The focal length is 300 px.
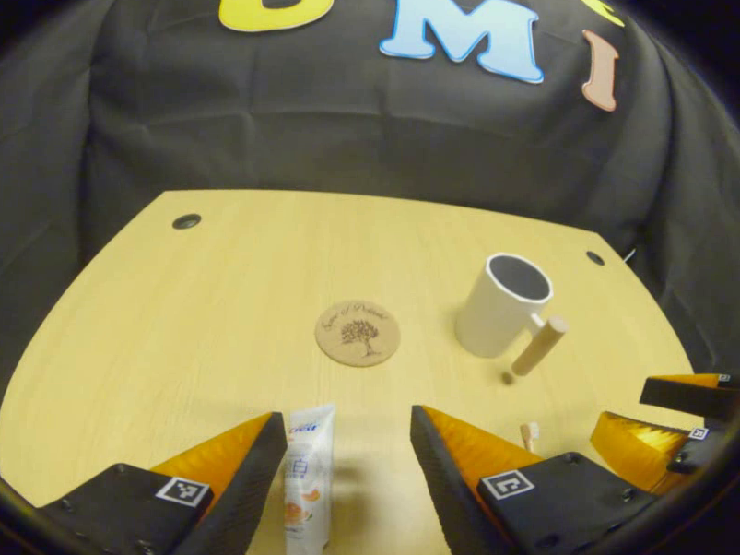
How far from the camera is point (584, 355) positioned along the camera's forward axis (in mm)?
347

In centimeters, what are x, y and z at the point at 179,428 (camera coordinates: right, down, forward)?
(-17.8, 16.6, 19.8)

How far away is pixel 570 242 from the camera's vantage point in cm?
66.4

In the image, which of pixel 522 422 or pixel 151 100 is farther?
pixel 151 100

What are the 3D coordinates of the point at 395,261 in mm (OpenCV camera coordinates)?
(43, -30, 475)

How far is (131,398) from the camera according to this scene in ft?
0.665

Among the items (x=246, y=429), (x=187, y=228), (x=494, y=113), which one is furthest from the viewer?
(x=494, y=113)

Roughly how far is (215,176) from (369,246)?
503 millimetres

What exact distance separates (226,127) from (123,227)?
0.540 metres

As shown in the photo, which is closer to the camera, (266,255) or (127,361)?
(127,361)

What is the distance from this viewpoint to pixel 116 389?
20.3 cm

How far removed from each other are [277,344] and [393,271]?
22.1 centimetres

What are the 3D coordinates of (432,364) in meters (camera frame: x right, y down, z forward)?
(0.074, 0.114, 0.319)

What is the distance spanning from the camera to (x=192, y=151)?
1.983ft

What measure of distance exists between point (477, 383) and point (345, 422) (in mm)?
160

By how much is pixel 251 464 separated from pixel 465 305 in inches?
12.14

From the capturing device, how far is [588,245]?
0.677 meters

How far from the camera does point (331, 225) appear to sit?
0.544 metres

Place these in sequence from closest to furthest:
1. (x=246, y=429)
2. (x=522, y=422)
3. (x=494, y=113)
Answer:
(x=246, y=429), (x=522, y=422), (x=494, y=113)

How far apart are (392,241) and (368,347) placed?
26.6 centimetres

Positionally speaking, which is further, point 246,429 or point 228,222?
point 228,222

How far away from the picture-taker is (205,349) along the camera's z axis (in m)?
0.280

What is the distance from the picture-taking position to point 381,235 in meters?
0.538
